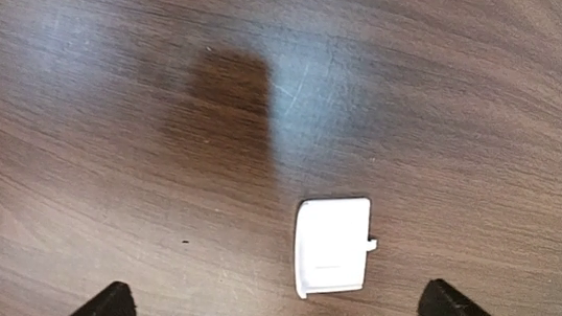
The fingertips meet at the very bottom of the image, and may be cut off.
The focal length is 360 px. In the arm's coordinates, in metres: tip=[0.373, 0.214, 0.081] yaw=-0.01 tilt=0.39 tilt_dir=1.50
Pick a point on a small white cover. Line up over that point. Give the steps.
Small white cover: pixel (333, 245)
Going straight down, the gripper lands at: (274, 230)
Gap right in the image: about 0.028 m
Gap up in the image: about -0.008 m
Image right, in the arm's axes = (cos(yaw), sin(yaw)) = (cos(-0.01), sin(-0.01)) = (1.000, -0.010)
Image up, in the arm's axes = (-sin(yaw), cos(yaw)) = (0.010, 1.000)
Move = gap right * image right + gap up * image up = 0.028 * (1.000, -0.010) + (-0.008) * (0.010, 1.000) = (0.028, -0.008) m
Target = tip + move = (0.373, 0.214) + (0.028, -0.008) = (0.401, 0.206) m
Distance to move = sqrt(0.028^2 + (-0.008)^2) = 0.029 m
Lined up before the move (within 0.02 m)? 0.029 >= 0.02, so no
